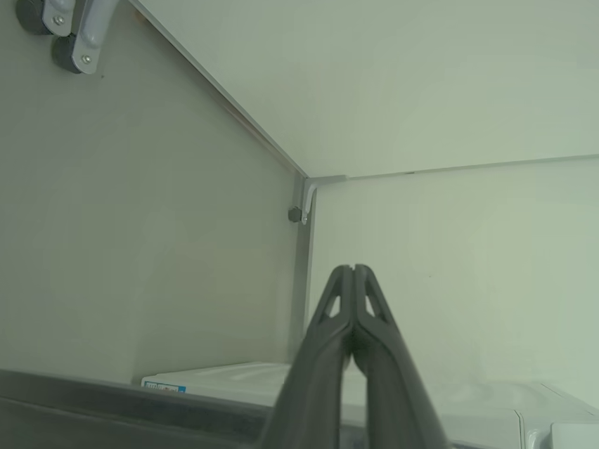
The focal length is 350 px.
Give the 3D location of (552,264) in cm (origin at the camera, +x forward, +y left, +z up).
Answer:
(99.4, -80.6, -13.0)

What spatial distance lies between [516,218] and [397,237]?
41.4 centimetres

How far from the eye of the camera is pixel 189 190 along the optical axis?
932 millimetres

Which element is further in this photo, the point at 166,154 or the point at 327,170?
the point at 327,170

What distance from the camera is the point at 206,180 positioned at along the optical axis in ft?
3.26

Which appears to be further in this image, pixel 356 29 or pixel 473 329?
pixel 473 329

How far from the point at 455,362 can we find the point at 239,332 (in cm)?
68.6

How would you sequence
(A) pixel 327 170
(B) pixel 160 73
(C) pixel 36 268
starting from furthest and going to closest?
(A) pixel 327 170 → (B) pixel 160 73 → (C) pixel 36 268

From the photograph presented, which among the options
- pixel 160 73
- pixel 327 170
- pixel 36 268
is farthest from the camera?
pixel 327 170

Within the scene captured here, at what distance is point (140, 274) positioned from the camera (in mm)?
786

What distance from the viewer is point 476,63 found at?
76.2cm

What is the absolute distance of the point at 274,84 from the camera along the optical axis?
955mm

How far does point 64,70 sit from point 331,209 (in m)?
0.95

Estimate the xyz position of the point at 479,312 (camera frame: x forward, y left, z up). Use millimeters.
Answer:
(1051, -583, -288)

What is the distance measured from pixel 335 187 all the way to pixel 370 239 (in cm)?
28.1

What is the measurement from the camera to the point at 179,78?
3.038 feet

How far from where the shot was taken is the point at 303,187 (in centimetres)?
148.6

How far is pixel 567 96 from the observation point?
0.79 meters

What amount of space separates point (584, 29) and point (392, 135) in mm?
555

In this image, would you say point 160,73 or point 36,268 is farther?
point 160,73

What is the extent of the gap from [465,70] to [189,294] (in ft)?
2.89

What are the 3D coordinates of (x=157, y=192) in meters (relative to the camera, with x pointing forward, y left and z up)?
(0.842, 0.323, 0.074)

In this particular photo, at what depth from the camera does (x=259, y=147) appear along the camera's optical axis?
1257 millimetres
